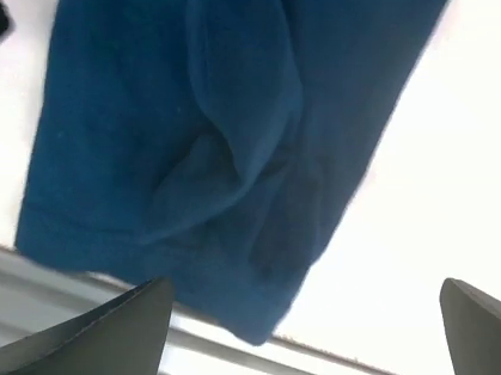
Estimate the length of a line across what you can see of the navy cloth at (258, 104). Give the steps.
Physical span ≈ 15.1 cm
Edge pixels: (54, 28), (373, 148)
Span in the image = √((373 − 54)² + (148 − 28)²) = 341 px
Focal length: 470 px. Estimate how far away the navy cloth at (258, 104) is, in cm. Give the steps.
Depth = focal length × physical span ÷ span in the image = 470 × 15.1 ÷ 341 = 20.8 cm
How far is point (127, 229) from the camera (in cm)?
22.7
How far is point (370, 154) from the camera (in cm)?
22.1
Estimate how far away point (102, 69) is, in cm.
20.5
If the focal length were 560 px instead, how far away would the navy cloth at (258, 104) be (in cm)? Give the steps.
Depth = focal length × physical span ÷ span in the image = 560 × 15.1 ÷ 341 = 24.8 cm
